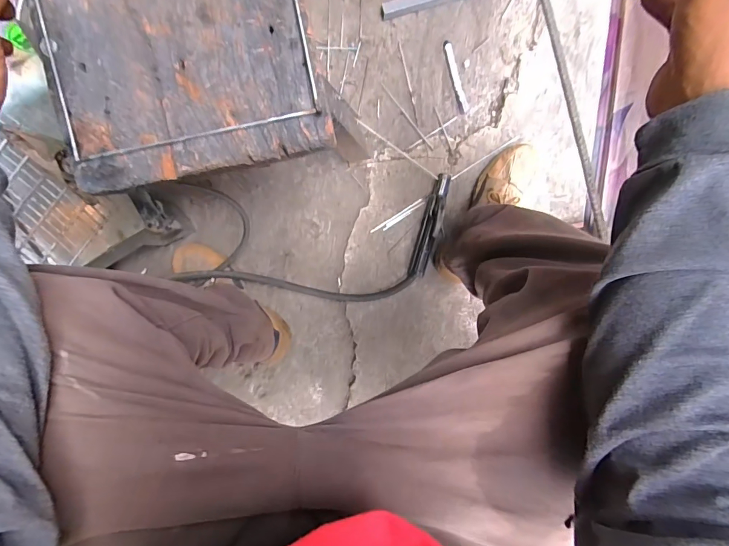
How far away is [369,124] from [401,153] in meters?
0.086

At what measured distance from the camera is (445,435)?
306 millimetres

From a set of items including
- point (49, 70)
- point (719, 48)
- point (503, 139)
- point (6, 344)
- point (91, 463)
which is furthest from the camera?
point (503, 139)

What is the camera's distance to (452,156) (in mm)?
753

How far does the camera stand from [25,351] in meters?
0.247

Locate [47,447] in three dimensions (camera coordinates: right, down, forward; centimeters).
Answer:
(-21.9, 12.1, 26.9)

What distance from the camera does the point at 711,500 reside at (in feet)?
0.659

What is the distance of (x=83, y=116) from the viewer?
1.171ft

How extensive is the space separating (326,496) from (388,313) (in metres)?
0.487

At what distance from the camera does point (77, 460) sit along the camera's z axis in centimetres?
27.3

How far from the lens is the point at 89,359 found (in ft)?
0.937

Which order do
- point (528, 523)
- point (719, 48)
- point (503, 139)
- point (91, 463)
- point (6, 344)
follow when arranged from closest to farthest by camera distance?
point (719, 48)
point (6, 344)
point (91, 463)
point (528, 523)
point (503, 139)

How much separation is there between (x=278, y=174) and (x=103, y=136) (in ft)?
1.343

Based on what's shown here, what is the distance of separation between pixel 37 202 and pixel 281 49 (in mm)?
493

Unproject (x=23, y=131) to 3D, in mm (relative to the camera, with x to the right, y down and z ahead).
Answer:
(-496, -206, 565)

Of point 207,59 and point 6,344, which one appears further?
point 207,59

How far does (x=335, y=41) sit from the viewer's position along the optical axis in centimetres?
73.2

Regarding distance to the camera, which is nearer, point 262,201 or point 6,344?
point 6,344

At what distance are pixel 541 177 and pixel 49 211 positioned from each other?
84.7 centimetres

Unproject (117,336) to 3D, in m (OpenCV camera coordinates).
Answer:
(-0.202, 0.052, 0.317)

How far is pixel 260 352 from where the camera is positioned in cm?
63.6

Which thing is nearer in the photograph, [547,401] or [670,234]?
[670,234]

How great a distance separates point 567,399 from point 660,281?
111 millimetres
